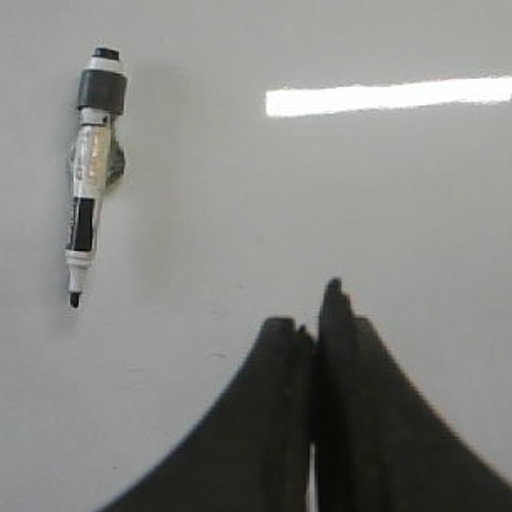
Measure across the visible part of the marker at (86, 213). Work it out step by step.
Actual size ≈ 13.8 cm
Edges: (75, 307), (107, 49)
Size in the image = √((107 − 75)² + (307 − 49)²) = 260 px
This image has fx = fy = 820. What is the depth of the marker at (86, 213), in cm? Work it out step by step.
Depth = focal length × actual size / size in the image = 820 × 13.8 / 260 = 43.5 cm
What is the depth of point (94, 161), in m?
0.436
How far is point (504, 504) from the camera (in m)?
0.075
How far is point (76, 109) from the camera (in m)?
0.457
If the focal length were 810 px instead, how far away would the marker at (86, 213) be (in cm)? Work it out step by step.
Depth = focal length × actual size / size in the image = 810 × 13.8 / 260 = 43.0 cm
